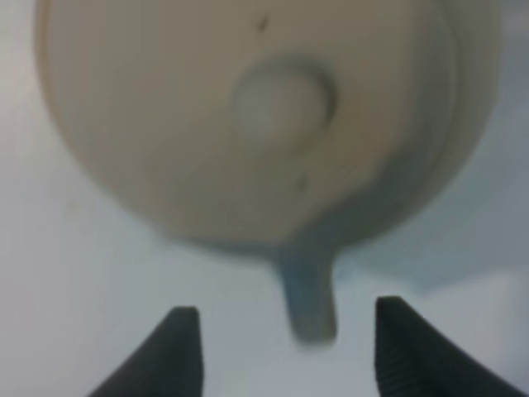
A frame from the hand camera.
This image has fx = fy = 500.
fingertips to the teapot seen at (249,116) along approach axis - 2 in
